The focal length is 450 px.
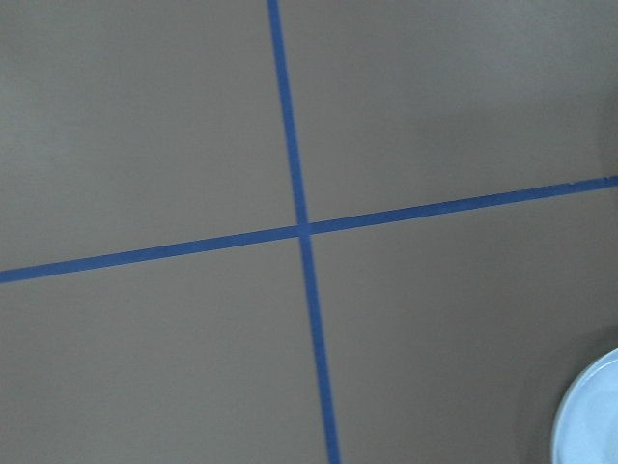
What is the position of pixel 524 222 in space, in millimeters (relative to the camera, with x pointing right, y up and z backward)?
(184, 10, -384)

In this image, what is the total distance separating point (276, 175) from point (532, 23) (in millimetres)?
270

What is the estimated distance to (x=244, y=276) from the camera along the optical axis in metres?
0.38

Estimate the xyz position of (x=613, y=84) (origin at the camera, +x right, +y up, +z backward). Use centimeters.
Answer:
(27.0, 13.3, -39.7)

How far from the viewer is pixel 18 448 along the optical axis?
0.36 metres

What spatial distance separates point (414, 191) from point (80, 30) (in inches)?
12.92

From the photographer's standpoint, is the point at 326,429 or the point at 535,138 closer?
the point at 326,429

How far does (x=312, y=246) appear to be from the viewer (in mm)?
379

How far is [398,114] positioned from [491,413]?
0.858ft

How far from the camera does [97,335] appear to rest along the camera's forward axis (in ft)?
1.21

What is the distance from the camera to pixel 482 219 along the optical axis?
384 mm

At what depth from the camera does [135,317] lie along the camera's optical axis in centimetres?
37.0

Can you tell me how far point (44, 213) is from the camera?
379mm

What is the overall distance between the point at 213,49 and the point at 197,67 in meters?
0.02

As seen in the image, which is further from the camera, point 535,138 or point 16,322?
point 535,138

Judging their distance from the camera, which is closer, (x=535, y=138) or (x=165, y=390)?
(x=165, y=390)

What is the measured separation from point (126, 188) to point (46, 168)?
70 millimetres

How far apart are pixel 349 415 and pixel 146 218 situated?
233 mm

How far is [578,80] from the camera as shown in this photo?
0.40 meters

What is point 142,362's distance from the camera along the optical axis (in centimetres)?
36.6

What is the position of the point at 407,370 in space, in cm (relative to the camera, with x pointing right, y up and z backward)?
(8.1, -11.1, -36.8)
